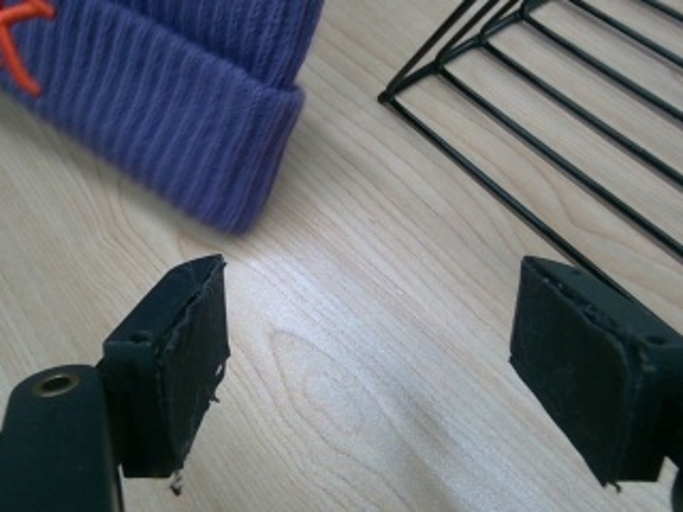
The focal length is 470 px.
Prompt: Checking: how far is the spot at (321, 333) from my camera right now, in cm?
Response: ~16.7 centimetres

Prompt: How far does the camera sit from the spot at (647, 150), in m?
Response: ~0.206 metres

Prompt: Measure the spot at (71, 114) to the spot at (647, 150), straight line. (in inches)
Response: ~9.7 inches

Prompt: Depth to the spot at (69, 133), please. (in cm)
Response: ~19.8 centimetres

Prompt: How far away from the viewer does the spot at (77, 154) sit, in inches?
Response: ~8.0 inches

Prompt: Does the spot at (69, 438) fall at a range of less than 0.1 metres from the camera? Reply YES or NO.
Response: YES

